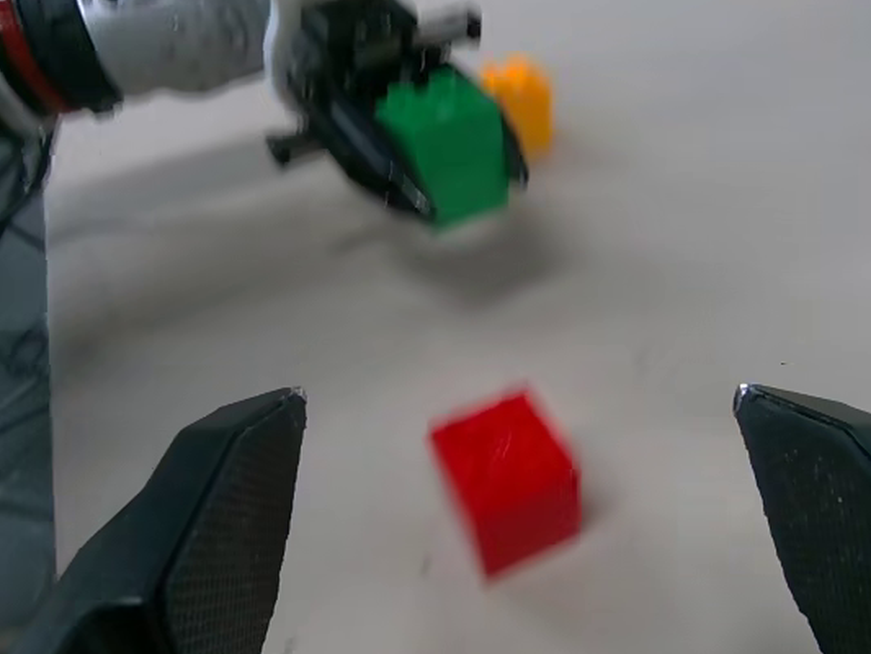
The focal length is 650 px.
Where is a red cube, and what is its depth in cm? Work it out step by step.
Location: (512, 478)
Opposite edges: (483, 410), (542, 550)
Apparent size = √((542 - 483)² + (550 - 410)²) = 152 px
Physical size ≈ 4.0 cm
Distance = focal length · physical size / apparent size = 650 · 4.0 / 152 = 17.1 cm
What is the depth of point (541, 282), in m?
0.26
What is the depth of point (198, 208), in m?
0.34
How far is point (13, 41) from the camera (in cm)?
27.0
